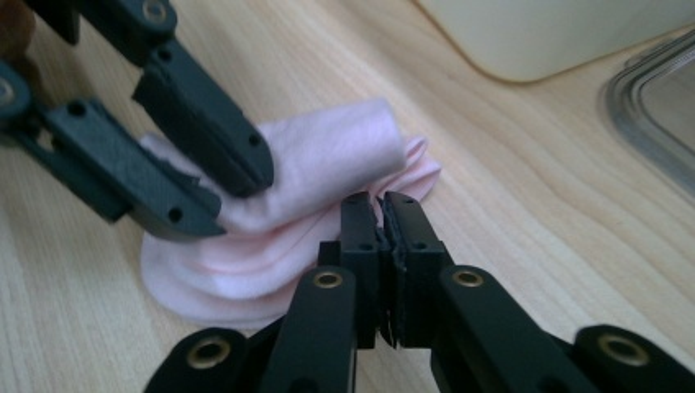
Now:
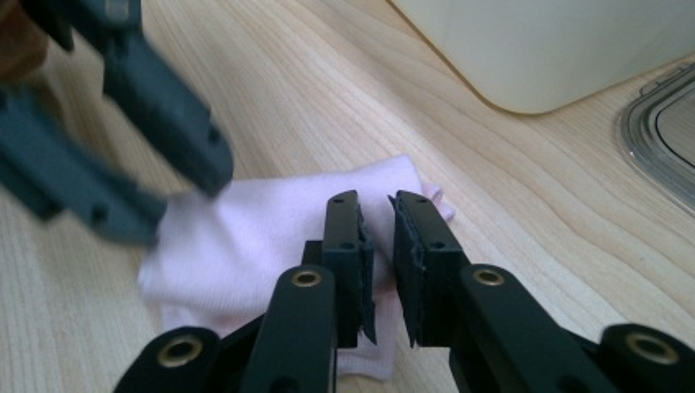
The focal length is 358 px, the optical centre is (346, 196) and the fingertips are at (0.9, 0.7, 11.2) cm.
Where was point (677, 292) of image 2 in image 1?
[651, 253]
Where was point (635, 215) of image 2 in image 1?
[615, 182]
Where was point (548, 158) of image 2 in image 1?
[535, 125]
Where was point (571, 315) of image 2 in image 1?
[552, 273]
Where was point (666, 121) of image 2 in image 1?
[648, 94]
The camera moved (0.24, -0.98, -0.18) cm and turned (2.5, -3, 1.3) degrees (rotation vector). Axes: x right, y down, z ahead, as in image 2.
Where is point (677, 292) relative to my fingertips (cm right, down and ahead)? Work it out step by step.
Same point in image 1: (651, 253)
Lens distortion: small
Without the rotation = (651, 253) rotated by (-2.5, 3, -1.3) degrees = (689, 265)
Parallax in y = 265 - 292 = -27 px
Pixels from centre = 265 - 196 = 69 px
Depth = (focal length * move down - pixels from centre * move ahead) / parallax = (358 * (-0.98) - 69 * (-0.18)) / (-27) = (-350.84 - (-12.42)) / (-27) = -338.42 / (-27) = 12.5 cm
Right of the camera ~ 11.7 cm
Down from the camera ~ 3.4 cm
Offset = (right, down, depth) - fingertips = (11.7, 3.4, 12.5) - (0.9, 0.7, 11.2) = (10.8, 2.7, 1.3) cm
Between the fingers? no
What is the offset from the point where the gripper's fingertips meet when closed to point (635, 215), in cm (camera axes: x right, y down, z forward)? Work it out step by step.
Same point in image 1: (615, 182)
Lens distortion: small
Without the rotation = (615, 182) rotated by (-2.5, 3, -1.3) degrees = (645, 191)
Parallax in y = 191 - 215 = -24 px
Pixels from centre = 191 - 196 = -5 px
Depth = (focal length * move down - pixels from centre * move ahead) / parallax = (358 * (-0.98) - (-5) * (-0.18)) / (-24) = (-350.84 - 0.9) / (-24) = -351.74 / (-24) = 14.7 cm
Right of the camera = (x - centre x) * depth / focal length = (635 - 346) * 14.7 / 358 = 11.9 cm
Down from the camera = (y - centre y) * depth / focal length = (215 - 196) * 14.7 / 358 = 0.8 cm
Offset = (right, down, depth) - fingertips = (11.9, 0.8, 14.7) - (0.9, 0.7, 11.2) = (11.0, 0.1, 3.5) cm
Between the fingers? no
